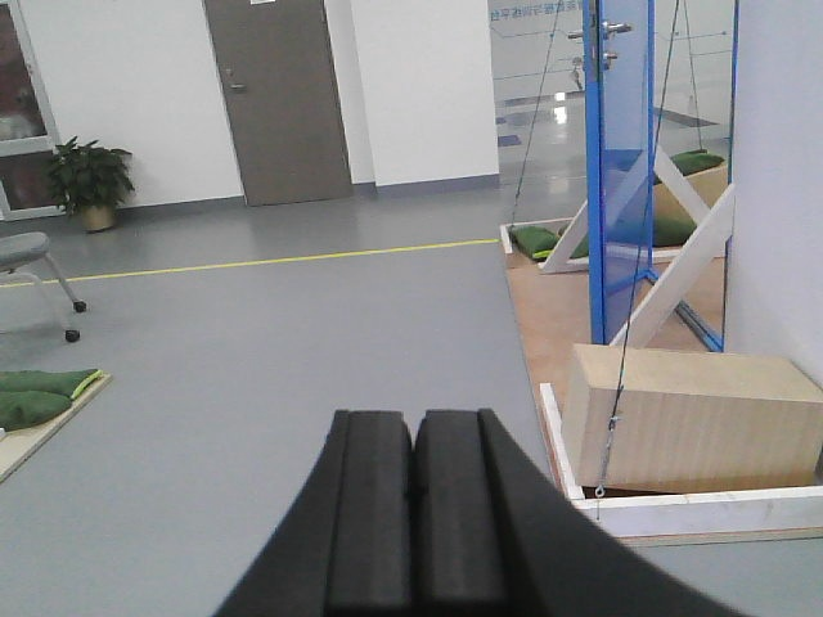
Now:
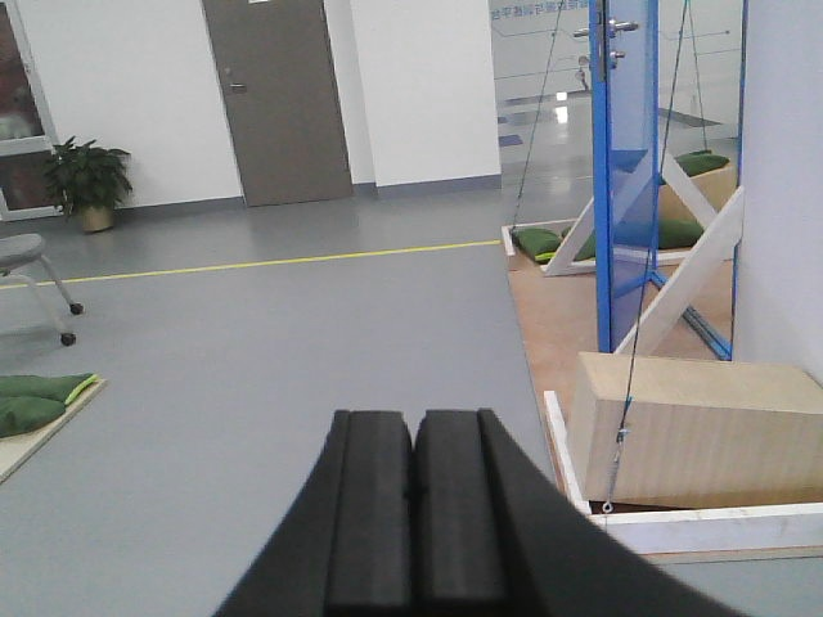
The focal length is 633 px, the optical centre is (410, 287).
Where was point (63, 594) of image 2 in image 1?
[73, 578]
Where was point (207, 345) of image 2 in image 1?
[210, 341]
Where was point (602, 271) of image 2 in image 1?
[595, 267]
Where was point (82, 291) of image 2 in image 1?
[86, 289]
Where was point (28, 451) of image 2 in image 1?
[36, 444]
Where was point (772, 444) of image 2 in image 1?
[759, 431]
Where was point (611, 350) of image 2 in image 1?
[604, 342]
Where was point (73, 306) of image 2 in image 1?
[77, 304]
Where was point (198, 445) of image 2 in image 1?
[202, 437]
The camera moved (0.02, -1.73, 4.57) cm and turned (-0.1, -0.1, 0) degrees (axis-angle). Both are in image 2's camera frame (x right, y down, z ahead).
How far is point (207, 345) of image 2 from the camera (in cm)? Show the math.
Match in image 1: (210, 341)
Lens distortion: small
Corrected for the turn = (210, 341) rotated by (0.1, 0.1, 0) degrees = (211, 340)
Parallax in y = 340 − 345 = -5 px, too small to triangulate
Estimated depth ≈ 268.9 cm
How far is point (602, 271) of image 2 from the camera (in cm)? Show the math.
Match in image 1: (595, 267)
Lens distortion: small
Corrected for the turn = (595, 267) rotated by (0.1, 0.1, 0) degrees = (596, 266)
Parallax in x = 596 − 602 = -6 px, too small to triangulate
Estimated depth ≈ 192.5 cm
